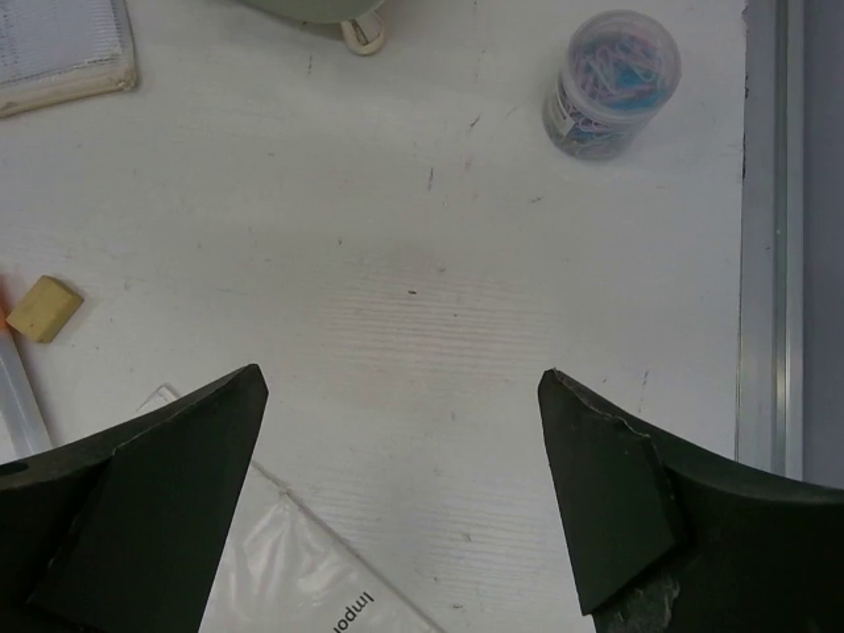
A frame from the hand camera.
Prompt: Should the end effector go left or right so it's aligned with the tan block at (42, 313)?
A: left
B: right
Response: A

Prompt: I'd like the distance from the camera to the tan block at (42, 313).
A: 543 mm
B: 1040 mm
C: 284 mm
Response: C

